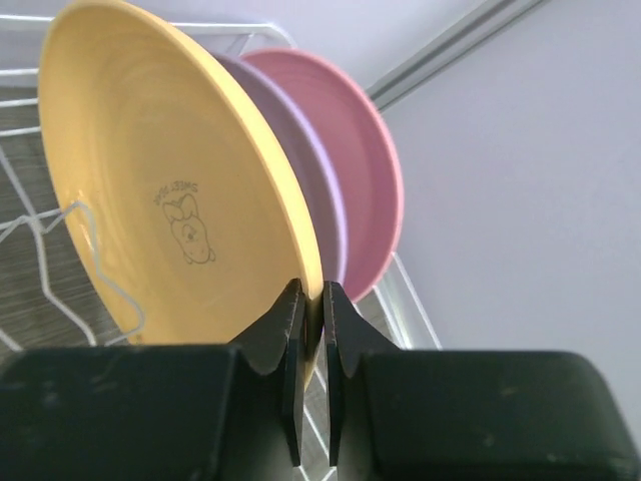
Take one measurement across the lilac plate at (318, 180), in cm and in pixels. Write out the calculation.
Physical span ≈ 11.1 cm
Edges: (250, 65), (347, 259)
Span in the image = sqrt((347 - 250)^2 + (259 - 65)^2) = 217 px
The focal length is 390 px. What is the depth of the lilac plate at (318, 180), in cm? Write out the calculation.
Depth = focal length * physical span / span in the image = 390 * 11.1 / 217 = 19.9 cm
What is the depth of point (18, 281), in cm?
26.1
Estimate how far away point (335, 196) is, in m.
0.20
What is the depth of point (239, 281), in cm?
16.9
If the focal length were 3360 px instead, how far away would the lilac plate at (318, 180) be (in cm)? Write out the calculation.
Depth = focal length * physical span / span in the image = 3360 * 11.1 / 217 = 171.9 cm
